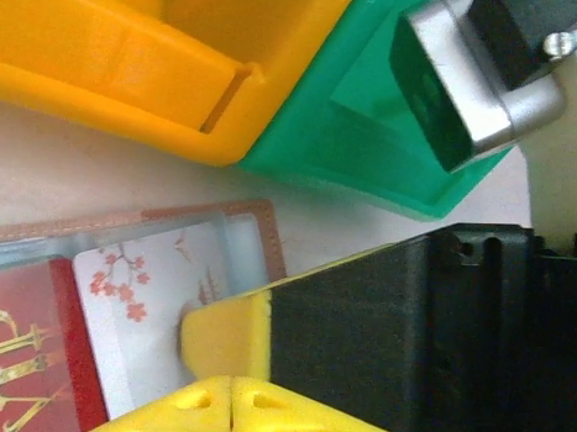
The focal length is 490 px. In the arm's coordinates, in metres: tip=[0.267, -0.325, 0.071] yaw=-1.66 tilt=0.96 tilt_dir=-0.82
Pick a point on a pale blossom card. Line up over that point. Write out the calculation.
Pale blossom card: at (138, 283)
Where the gripper would land: (117, 384)
Offset right in the picture ~ 0.007 m
Offset up in the picture ~ 0.027 m
Picture right, in the arm's axes = (cos(yaw), sin(yaw)) = (cos(-1.66), sin(-1.66)) = (-0.089, -0.996)
Picture up, in the arm's axes = (-sin(yaw), cos(yaw)) = (0.996, -0.089)
Move = offset right * picture right + offset up * picture up = 0.007 * (-0.089, -0.996) + 0.027 * (0.996, -0.089) = (0.026, -0.009) m
New position = tip + move = (0.267, -0.325) + (0.026, -0.009) = (0.293, -0.334) m
Length of the move = sqrt(0.026**2 + (-0.009)**2) = 0.028 m
Lined up already (within 0.02 m)? 0.028 >= 0.02, so no
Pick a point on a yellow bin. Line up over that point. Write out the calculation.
Yellow bin: at (168, 37)
Where the gripper would land: (117, 384)
Offset right in the picture ~ -0.012 m, ignoring height (the point only appears right of the landing spot because of the viewpoint)
Offset up in the picture ~ 0.077 m
Picture right, in the arm's axes = (cos(yaw), sin(yaw)) = (cos(-1.66), sin(-1.66)) = (-0.089, -0.996)
Picture up, in the arm's axes = (-sin(yaw), cos(yaw)) = (0.996, -0.089)
Move = offset right * picture right + offset up * picture up = -0.012 * (-0.089, -0.996) + 0.077 * (0.996, -0.089) = (0.078, 0.005) m
New position = tip + move = (0.267, -0.325) + (0.078, 0.005) = (0.345, -0.320) m
Length of the move = sqrt(0.078**2 + 0.005**2) = 0.078 m
Lined up already (within 0.02 m)? 0.078 >= 0.02, so no
